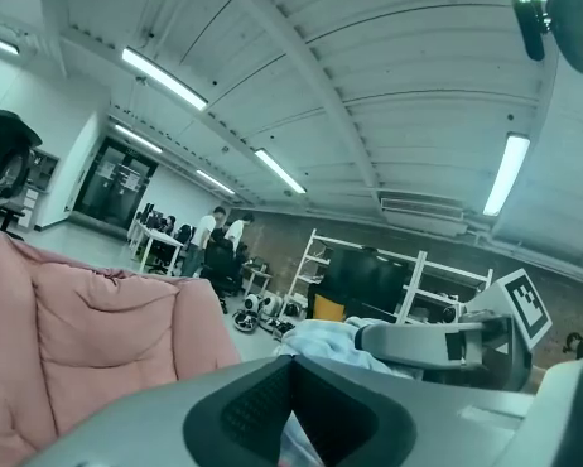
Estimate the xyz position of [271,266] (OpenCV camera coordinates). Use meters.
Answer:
(-0.506, 0.855, 4.824)

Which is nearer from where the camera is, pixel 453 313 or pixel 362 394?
pixel 362 394

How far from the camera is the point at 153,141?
3.798 meters

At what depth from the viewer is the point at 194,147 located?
4068 millimetres

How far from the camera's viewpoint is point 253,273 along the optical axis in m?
4.537

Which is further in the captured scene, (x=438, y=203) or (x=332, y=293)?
(x=438, y=203)

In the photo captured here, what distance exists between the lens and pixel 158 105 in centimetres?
281.8

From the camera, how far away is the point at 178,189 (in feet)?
14.974

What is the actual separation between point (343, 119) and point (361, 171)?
0.904 metres

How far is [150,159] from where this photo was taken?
433.0 cm

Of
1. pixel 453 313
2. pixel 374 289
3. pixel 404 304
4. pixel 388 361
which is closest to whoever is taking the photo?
pixel 388 361

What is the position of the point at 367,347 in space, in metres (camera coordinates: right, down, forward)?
(0.056, 0.080, 0.116)

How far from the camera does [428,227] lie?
3005mm

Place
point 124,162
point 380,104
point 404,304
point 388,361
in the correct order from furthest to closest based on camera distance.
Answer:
point 124,162 > point 404,304 > point 380,104 > point 388,361

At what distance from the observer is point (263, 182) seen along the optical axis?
4.785 metres

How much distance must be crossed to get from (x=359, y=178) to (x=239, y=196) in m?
3.285

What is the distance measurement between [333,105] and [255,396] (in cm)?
240.6

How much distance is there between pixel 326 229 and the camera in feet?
14.767

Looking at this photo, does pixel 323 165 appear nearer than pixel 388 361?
No

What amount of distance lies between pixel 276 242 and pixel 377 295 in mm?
3005

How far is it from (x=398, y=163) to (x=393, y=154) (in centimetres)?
17.4

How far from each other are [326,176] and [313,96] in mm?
1707

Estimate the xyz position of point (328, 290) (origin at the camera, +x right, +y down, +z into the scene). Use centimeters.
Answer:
(43.0, 65.0, 208.4)
